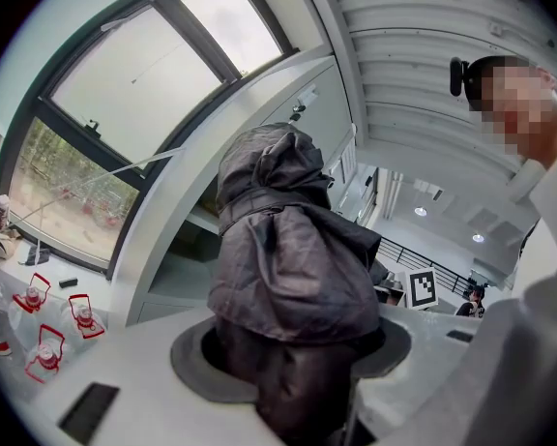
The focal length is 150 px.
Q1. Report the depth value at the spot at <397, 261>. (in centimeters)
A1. Its depth is about 504.3 cm.

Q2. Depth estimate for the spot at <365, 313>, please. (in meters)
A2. Depth: 0.064 m.

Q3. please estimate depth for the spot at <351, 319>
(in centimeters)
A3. Around 6.2 cm.

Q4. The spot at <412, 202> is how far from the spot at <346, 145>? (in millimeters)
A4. roughly 5943 mm

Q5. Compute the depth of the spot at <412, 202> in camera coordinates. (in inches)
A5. The camera is 165.3 in from the spot at <412, 202>.

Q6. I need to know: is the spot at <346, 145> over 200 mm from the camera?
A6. Yes.

